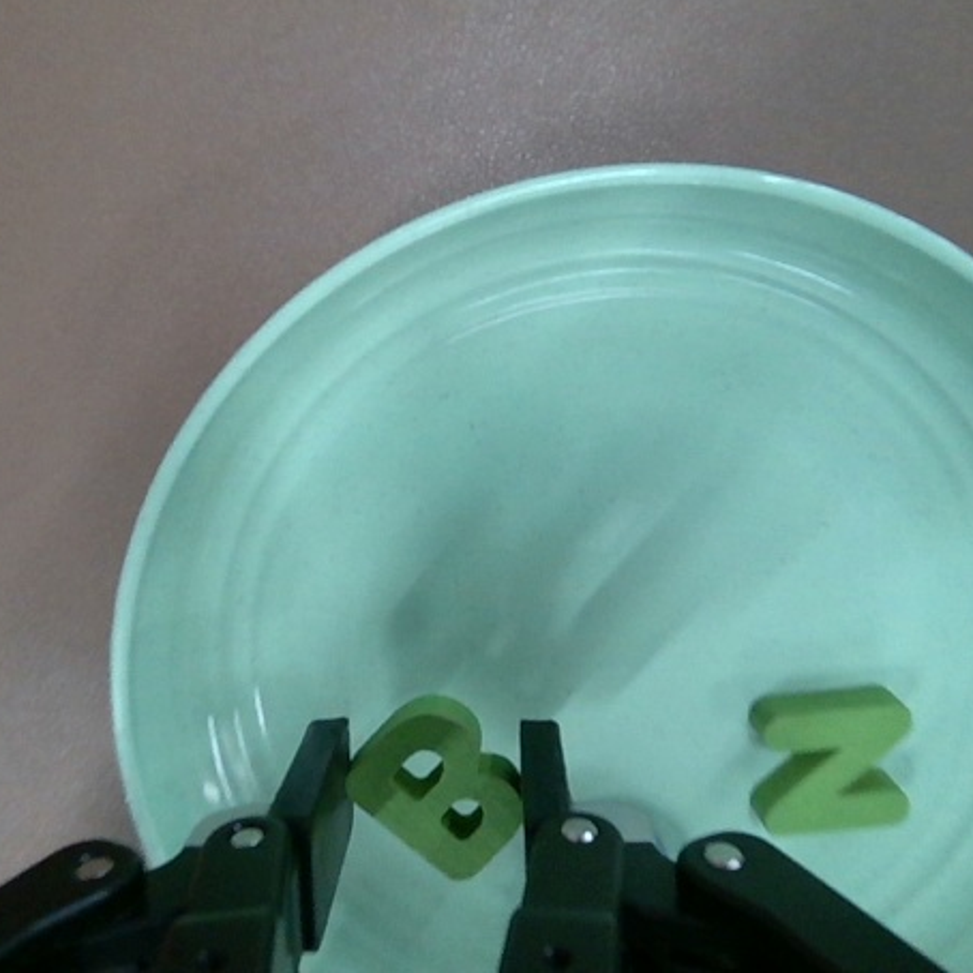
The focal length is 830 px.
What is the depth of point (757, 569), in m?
0.173
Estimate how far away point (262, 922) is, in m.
0.091
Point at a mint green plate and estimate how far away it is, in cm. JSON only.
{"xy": [622, 453], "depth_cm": 16.8}
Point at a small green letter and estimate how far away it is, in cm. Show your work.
Location: (455, 811)
Opposite edges: (381, 729), (506, 839)
Span in the image = sqrt((506 - 381)^2 + (839 - 729)^2) = 167 px
Real span ≈ 3.0 cm
Depth = focal length * real span / span in the image = 830 * 3.0 / 167 = 14.9 cm
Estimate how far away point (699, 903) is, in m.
0.104
